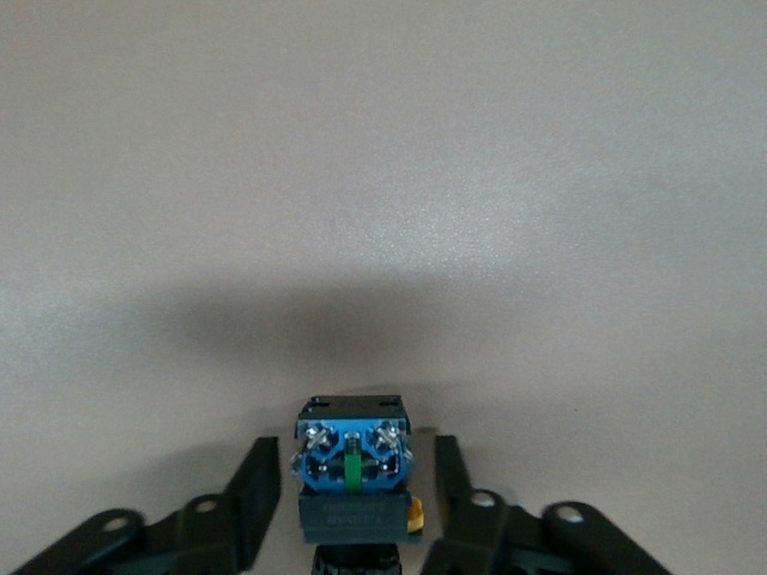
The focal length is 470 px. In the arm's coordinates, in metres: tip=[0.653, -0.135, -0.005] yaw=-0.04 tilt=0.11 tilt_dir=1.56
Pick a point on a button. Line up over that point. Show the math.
Button: at (350, 473)
Going straight down, the gripper lands at: (355, 458)
Offset right in the picture ≈ 0.001 m
Offset up in the picture ≈ 0.007 m, ignoring height (the point only appears below the landing spot because of the viewpoint)
Picture right, in the arm's axes = (cos(yaw), sin(yaw)) = (cos(-0.04), sin(-0.04)) = (0.999, -0.040)
Picture up, in the arm's axes = (-sin(yaw), cos(yaw)) = (0.040, 0.999)
Move = offset right * picture right + offset up * picture up = 0.001 * (0.999, -0.040) + 0.007 * (0.040, 0.999) = (0.001, 0.007) m
Goal = tip + move = (0.653, -0.135) + (0.001, 0.007) = (0.654, -0.128) m
Length of the move = sqrt(0.001^2 + 0.007^2) = 0.007 m
Lined up to begin with (within 0.02 m)? 0.007 < 0.02, so yes
